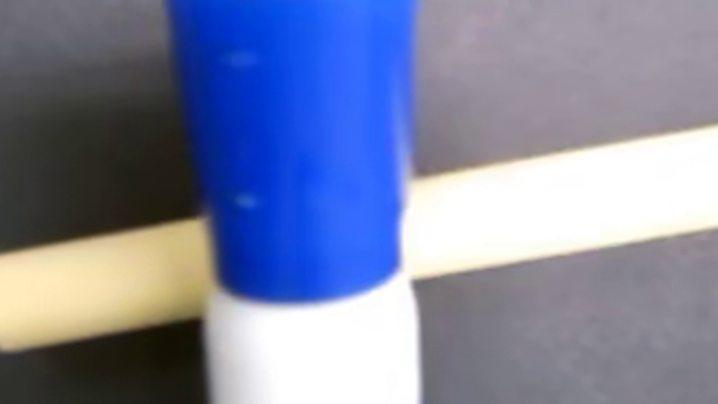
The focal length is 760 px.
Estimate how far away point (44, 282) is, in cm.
7.0
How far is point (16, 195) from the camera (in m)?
0.078
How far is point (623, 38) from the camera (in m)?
0.075
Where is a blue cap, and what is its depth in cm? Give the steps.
Location: (291, 44)
Endpoints: (182, 96), (409, 96)
Apparent size = 409 - 182 = 227 px
Actual size ≈ 1.5 cm
Depth = focal length × actual size / apparent size = 760 × 1.5 / 227 = 5.0 cm
